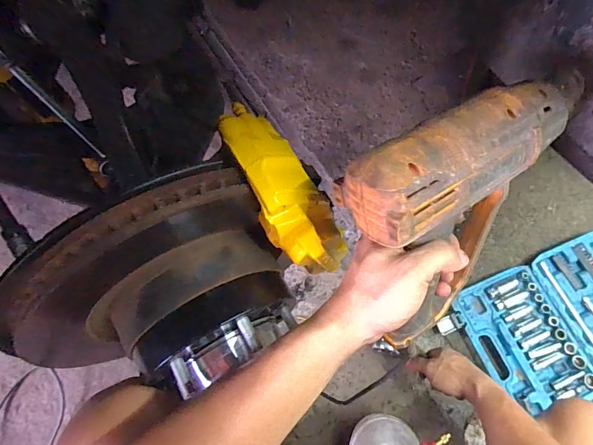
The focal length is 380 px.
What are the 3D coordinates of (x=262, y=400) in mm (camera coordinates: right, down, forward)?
(-24, 129, 275)

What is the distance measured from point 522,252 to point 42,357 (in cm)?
88.4

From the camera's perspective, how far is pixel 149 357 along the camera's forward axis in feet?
1.198

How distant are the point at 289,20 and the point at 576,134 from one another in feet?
3.072

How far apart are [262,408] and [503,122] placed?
0.266 metres

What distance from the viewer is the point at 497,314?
758 millimetres

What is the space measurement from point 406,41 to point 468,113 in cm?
93.1

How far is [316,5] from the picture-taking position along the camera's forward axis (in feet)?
3.732

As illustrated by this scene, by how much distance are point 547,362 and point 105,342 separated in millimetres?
777

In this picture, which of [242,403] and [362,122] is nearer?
[242,403]

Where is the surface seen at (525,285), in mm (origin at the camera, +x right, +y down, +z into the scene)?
(484, 134, 774)

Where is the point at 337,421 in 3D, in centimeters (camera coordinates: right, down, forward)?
(8.3, 39.5, 74.7)

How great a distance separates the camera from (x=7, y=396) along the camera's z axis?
0.787 m

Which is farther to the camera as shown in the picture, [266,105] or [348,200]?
[266,105]

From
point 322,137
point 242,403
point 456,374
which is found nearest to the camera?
point 242,403

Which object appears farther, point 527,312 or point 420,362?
point 527,312

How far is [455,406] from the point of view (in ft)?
2.443

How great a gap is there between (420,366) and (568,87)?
477 millimetres

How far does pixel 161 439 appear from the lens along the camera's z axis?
26.9 cm

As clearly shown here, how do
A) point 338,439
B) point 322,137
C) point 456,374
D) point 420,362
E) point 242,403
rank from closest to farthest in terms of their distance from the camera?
point 242,403, point 456,374, point 420,362, point 338,439, point 322,137

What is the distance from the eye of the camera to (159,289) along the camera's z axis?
0.351 meters

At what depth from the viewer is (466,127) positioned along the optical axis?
0.250 meters

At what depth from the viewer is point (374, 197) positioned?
0.793ft
